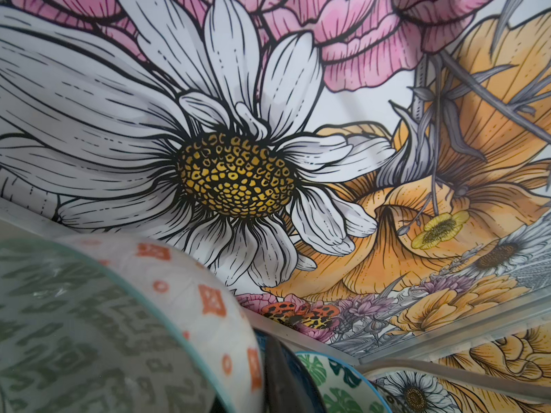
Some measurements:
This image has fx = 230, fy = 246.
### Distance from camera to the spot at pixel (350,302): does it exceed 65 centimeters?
no

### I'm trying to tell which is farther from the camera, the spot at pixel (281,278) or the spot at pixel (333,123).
spot at pixel (281,278)

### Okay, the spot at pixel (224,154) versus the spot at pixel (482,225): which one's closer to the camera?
spot at pixel (224,154)

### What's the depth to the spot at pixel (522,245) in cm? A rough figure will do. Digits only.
36

